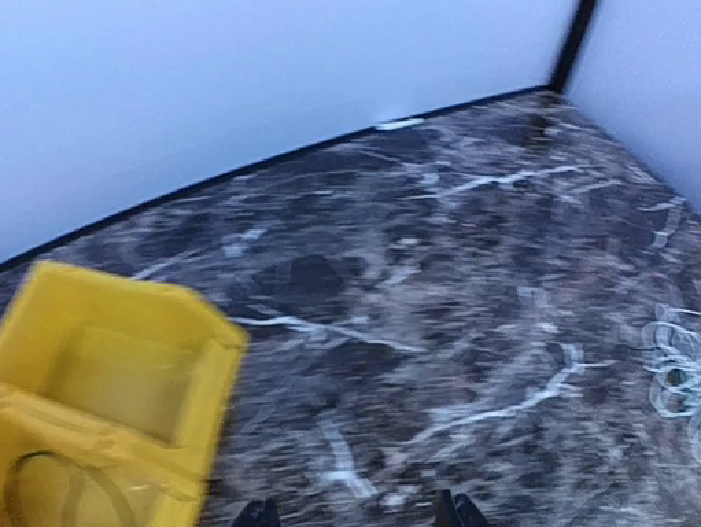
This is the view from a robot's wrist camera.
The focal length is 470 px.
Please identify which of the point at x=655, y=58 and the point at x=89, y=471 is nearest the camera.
point at x=89, y=471
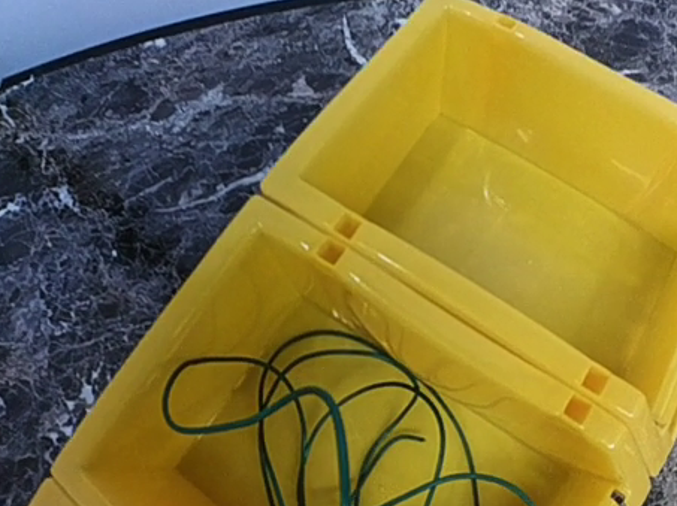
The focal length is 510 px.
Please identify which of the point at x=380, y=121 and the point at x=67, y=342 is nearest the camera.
point at x=380, y=121
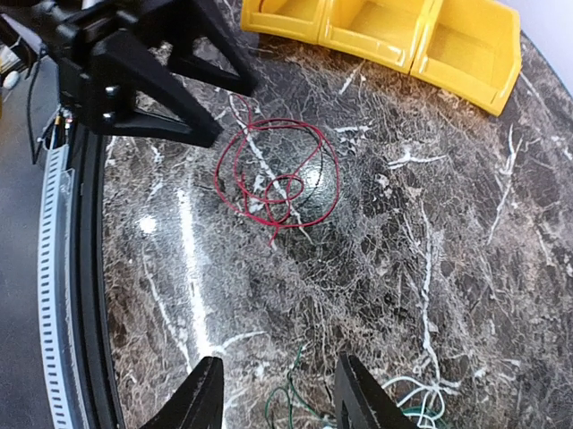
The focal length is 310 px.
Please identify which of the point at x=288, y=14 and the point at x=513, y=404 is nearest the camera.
point at x=513, y=404
